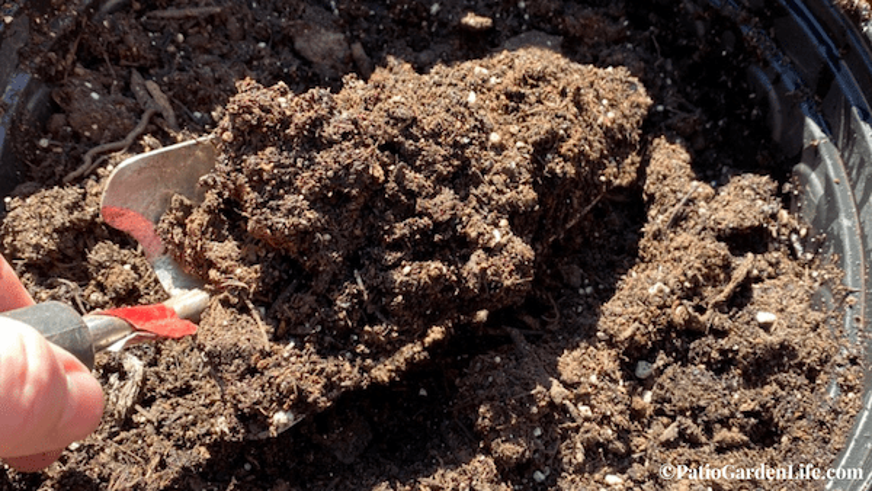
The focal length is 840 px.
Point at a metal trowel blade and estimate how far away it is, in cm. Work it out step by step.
Location: (154, 198)
Opposite edges: (163, 286), (164, 147)
Apparent size = √((164 − 163)² + (286 − 147)²) = 139 px
True size ≈ 4.4 cm
Depth = focal length × true size / apparent size = 840 × 4.4 / 139 = 26.6 cm
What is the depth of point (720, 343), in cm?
27.0
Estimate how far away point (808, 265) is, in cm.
28.8
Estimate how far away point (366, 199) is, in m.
0.24
